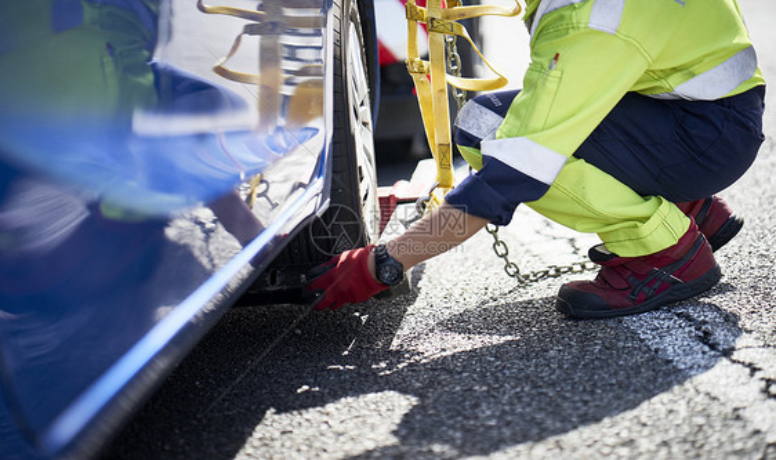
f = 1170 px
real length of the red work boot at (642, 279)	0.30 m
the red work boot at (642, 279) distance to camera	2.11 m
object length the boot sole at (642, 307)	0.30 m
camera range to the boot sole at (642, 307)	2.10 m
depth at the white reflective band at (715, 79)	2.02 m
